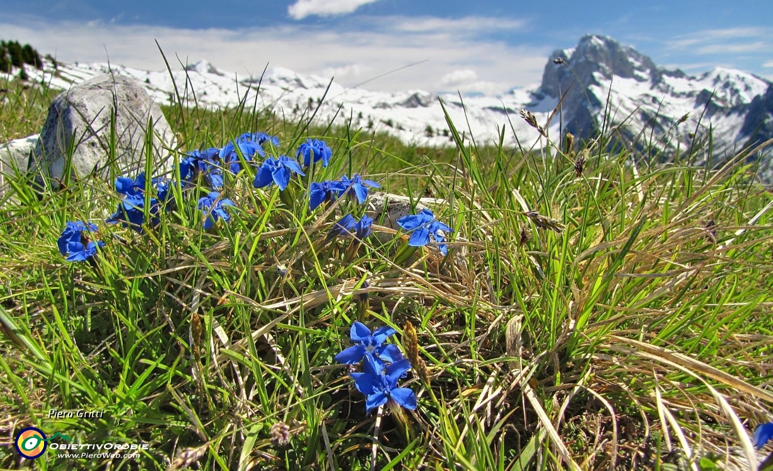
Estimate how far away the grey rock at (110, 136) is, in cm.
41.8
